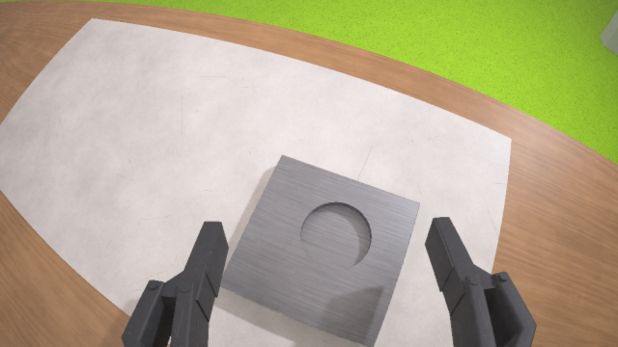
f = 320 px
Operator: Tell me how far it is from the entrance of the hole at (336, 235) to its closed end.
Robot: Roughly 0.2 inches
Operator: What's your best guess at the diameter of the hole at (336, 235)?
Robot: Roughly 1.7 inches
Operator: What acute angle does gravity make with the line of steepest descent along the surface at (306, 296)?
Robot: Roughly 90 degrees
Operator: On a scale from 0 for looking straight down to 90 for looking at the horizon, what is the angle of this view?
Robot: Roughly 26 degrees
